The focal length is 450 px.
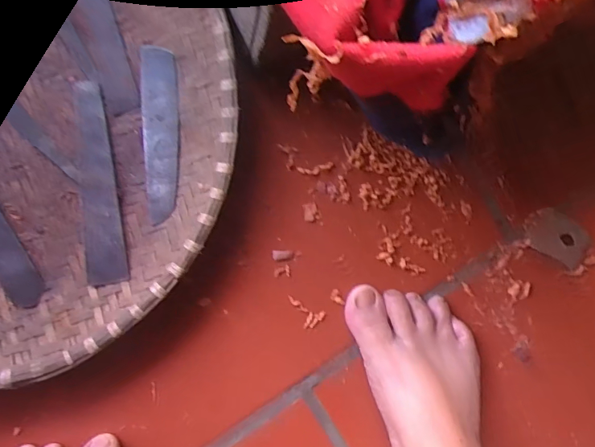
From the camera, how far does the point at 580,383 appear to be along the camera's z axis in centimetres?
36.1

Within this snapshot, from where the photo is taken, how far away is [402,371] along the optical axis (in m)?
0.298

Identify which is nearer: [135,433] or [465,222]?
[135,433]

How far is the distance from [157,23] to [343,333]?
0.792ft

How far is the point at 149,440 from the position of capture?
1.008 ft

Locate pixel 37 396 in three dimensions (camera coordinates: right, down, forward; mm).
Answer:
(-153, 102, 268)

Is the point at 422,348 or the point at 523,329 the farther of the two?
the point at 523,329

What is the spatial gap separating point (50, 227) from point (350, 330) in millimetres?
207

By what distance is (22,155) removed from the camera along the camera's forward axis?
27.7 cm

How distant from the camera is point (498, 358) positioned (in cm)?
34.9

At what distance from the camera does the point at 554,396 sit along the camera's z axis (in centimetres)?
35.9

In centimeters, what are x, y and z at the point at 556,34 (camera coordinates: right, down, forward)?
(18.9, -13.8, 33.2)

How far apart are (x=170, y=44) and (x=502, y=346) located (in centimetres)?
32.2

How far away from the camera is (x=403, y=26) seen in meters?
0.192

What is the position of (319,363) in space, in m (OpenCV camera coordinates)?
(0.016, 0.101, 0.326)

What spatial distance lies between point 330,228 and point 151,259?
0.400 ft

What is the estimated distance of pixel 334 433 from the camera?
1.093ft

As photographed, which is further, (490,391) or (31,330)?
(490,391)

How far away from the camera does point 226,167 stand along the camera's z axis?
0.898 ft

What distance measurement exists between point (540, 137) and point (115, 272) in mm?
319

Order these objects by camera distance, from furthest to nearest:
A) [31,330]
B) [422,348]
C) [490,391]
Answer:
[490,391], [422,348], [31,330]

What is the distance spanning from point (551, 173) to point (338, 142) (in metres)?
0.169

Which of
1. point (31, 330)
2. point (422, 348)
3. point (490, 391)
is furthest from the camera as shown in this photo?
point (490, 391)
